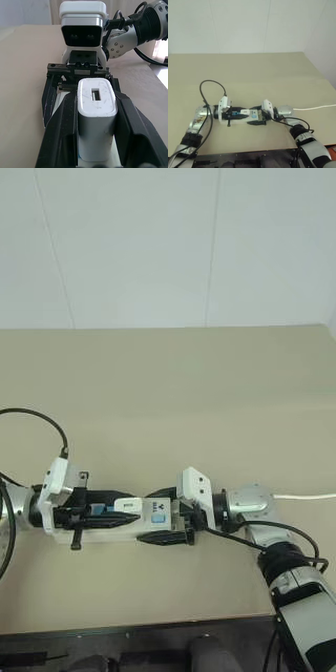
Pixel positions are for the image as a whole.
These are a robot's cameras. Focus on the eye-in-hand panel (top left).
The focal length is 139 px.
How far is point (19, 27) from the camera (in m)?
0.60
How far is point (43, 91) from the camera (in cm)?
16.8
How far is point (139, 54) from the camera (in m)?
0.30
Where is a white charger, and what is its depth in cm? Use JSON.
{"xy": [95, 118], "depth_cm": 7.1}
